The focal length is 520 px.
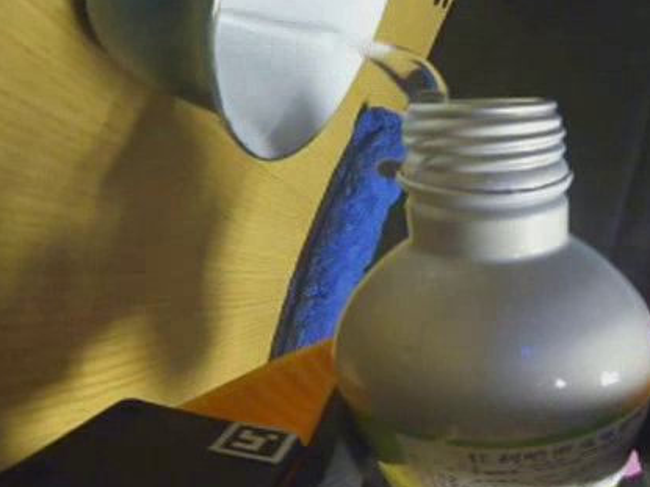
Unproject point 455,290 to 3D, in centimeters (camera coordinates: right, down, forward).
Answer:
(2.3, 1.0, 9.1)

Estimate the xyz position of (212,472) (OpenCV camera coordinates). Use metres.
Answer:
(-0.022, 0.044, 0.079)

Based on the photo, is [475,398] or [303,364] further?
[303,364]

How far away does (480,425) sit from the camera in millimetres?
84

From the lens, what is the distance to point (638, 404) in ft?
0.279

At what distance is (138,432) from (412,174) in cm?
7.9

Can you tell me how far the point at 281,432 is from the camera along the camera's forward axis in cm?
9.2

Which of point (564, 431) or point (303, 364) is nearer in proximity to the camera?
point (564, 431)

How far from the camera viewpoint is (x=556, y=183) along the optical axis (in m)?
0.085

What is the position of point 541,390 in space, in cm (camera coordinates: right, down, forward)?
(3.5, 3.0, 8.1)

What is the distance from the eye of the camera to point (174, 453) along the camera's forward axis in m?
0.084

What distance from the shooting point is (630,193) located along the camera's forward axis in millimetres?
461

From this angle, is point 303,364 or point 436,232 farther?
point 303,364

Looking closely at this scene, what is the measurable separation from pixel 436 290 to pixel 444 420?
0.091 ft

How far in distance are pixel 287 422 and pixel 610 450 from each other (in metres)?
0.067

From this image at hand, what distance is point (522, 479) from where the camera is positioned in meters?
0.088

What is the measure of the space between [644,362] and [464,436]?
0.040m

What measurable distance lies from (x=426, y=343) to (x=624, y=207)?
0.478 metres

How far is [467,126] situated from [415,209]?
21mm

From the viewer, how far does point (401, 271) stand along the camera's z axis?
0.328ft

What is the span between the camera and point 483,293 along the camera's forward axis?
88 millimetres
